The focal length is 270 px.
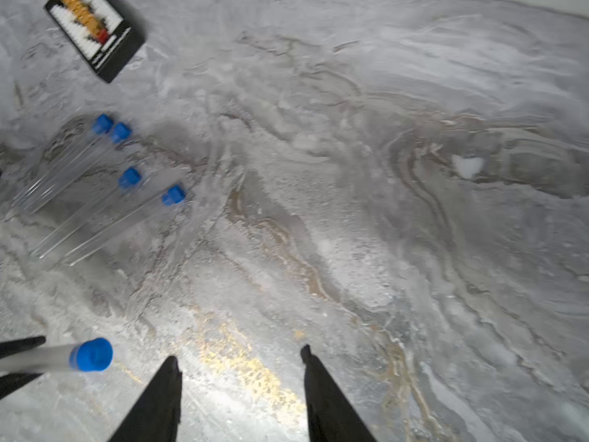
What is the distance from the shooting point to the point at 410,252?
24.0cm

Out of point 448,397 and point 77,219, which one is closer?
point 448,397

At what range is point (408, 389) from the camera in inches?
8.93

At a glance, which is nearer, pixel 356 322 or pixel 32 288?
pixel 356 322

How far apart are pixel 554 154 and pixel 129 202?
14.60 inches

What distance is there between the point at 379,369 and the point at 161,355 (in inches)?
7.60

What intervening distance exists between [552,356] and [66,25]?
0.552 m

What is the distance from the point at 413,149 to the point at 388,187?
3.7 cm

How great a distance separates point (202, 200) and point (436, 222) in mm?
206

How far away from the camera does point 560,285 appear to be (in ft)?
0.755

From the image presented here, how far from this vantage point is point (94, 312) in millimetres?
251

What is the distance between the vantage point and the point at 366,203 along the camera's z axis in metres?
0.247

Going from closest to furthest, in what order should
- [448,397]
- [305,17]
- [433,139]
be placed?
[448,397], [433,139], [305,17]

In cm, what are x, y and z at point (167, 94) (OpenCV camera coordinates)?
(-14.2, -13.1, 28.0)

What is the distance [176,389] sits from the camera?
82 mm

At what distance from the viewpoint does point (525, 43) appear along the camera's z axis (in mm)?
260

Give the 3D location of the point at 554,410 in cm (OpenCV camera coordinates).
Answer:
(17.2, 12.0, 22.0)

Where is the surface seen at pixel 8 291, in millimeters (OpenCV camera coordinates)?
(-332, 78, 261)

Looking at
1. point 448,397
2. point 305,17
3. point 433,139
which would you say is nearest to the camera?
point 448,397

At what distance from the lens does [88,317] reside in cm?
25.0

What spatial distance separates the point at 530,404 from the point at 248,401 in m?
0.202

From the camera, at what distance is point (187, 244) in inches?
9.99

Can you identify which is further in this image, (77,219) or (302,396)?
(77,219)
